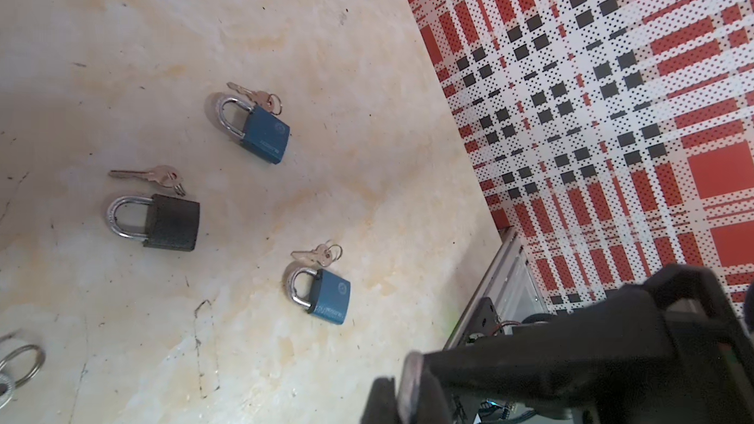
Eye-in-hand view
Does the padlock @ 173,217 fit in 5 centimetres of space side to side?
1: Yes
2: No
1: Yes
What's the distance from my viewpoint to the padlock @ 173,217?
1: 11.1 centimetres
2: 24.0 centimetres
2: 24.0 centimetres
In three-dimensional space, how far apart are the small silver key @ 322,256 and the padlock @ 173,217?
1: 23.5 centimetres
2: 13.1 centimetres
2: 13.1 centimetres
Tell me the distance from the camera to the small silver key @ 322,256.
1: 138.4 centimetres
2: 68.6 centimetres
3: 279.4 centimetres
4: 34.0 centimetres
4: 34.0 centimetres
